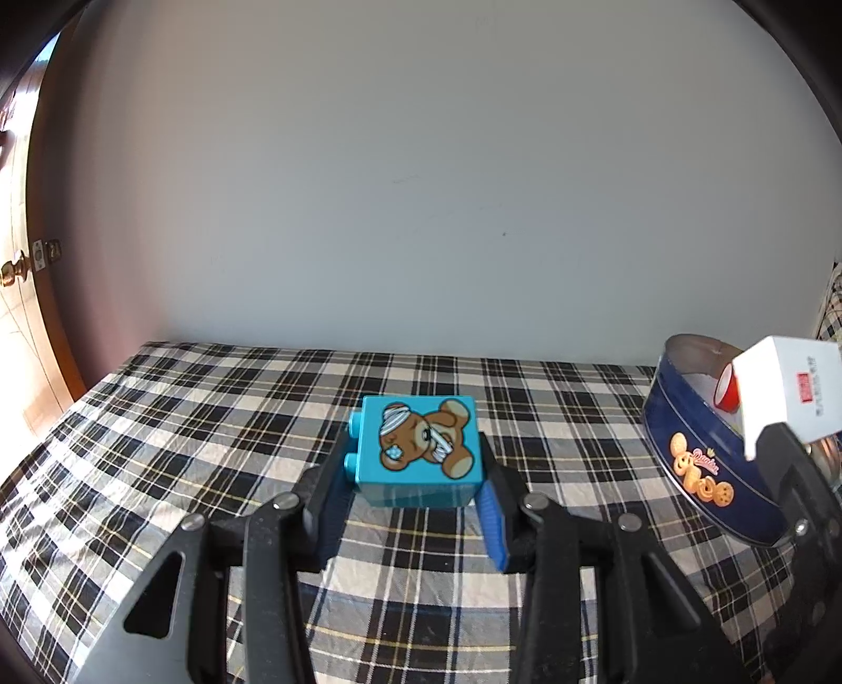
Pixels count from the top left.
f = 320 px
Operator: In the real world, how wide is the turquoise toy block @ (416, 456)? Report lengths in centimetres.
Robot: roughly 3.7 centimetres
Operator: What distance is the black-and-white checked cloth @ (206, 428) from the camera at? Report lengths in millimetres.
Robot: Its depth is about 233 millimetres.
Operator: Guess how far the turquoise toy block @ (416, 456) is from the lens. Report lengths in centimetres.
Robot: 9.2 centimetres.
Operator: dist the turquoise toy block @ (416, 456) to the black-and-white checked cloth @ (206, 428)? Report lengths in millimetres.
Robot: The distance is about 230 millimetres.
